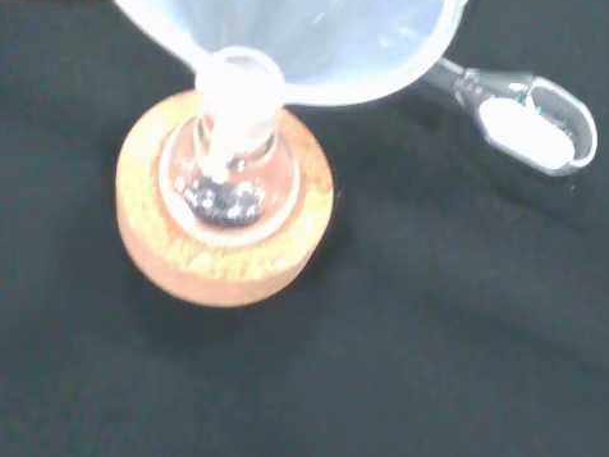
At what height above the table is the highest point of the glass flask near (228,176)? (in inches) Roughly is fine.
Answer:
4 inches
